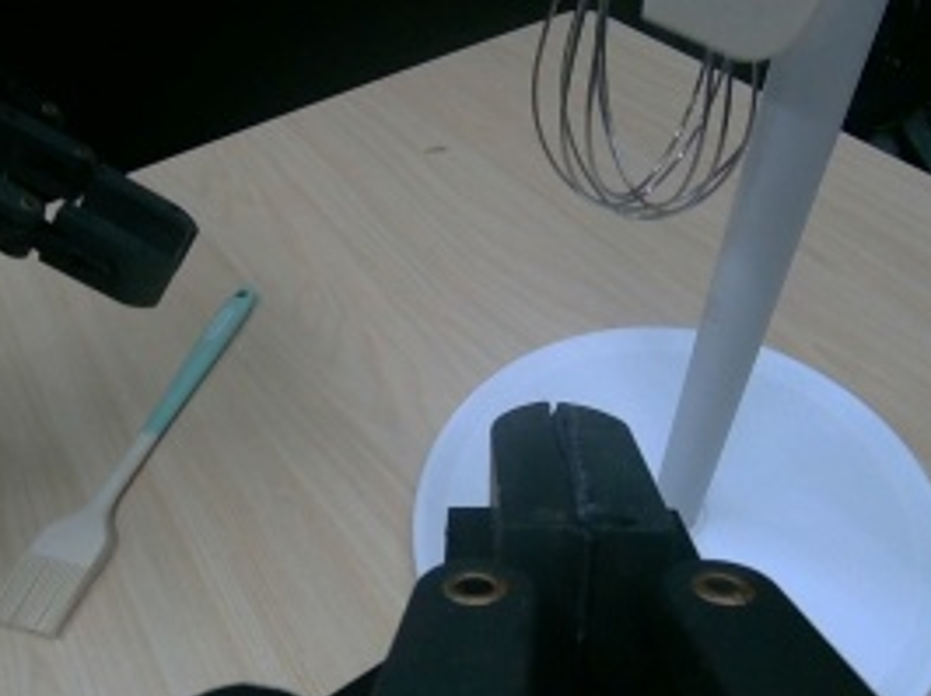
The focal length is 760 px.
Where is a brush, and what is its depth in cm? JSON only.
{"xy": [61, 564], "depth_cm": 30.7}
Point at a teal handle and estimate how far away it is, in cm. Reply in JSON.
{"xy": [232, 316], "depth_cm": 39.8}
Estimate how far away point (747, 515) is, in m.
0.30
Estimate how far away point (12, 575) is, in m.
0.31
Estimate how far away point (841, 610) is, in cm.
27.4
